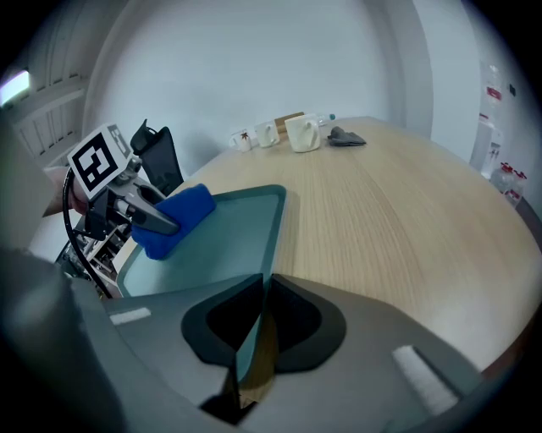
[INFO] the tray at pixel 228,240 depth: 6.1 inches
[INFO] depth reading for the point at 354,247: 4.1 inches
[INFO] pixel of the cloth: 178,215
